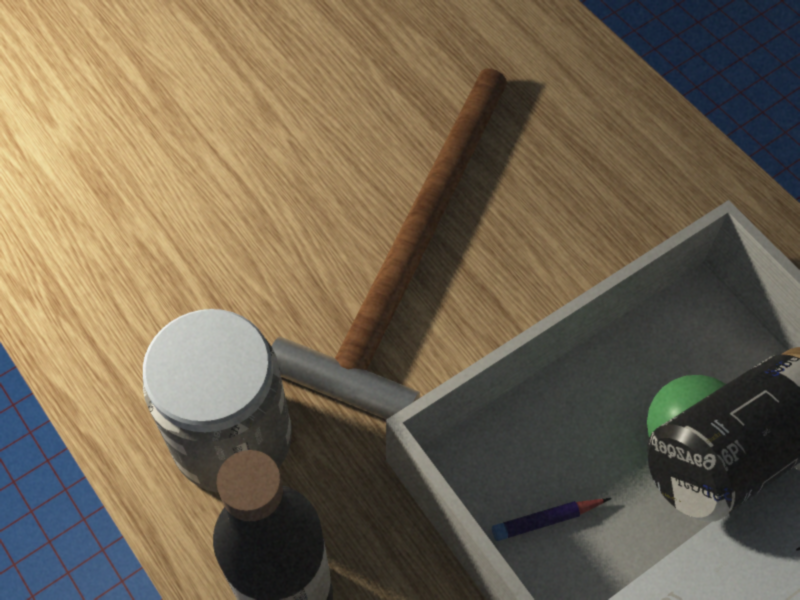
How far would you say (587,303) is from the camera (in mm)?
744

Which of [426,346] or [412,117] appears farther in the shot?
[412,117]

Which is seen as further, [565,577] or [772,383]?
[565,577]

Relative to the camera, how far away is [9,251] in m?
0.846

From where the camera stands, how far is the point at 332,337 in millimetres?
813

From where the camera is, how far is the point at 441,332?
2.676 ft

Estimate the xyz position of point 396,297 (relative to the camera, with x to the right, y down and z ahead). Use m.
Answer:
(-0.003, -0.002, 0.807)

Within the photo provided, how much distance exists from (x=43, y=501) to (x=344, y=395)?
915 mm

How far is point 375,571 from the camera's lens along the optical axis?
0.729 metres

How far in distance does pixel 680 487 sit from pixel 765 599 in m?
0.078

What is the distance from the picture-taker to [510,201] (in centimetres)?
87.3

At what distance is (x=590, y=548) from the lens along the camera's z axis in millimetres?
735

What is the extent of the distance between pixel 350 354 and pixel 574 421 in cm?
16.7

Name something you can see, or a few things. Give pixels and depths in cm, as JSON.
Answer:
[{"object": "jar", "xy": [215, 393], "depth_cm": 65.7}, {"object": "pen", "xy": [544, 518], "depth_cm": 73.4}]

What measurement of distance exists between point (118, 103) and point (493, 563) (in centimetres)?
50.9

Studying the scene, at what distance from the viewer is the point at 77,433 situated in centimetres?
77.5

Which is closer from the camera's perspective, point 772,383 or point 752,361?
point 772,383

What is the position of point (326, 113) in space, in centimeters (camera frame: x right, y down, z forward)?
(-6.2, -15.7, 91.3)
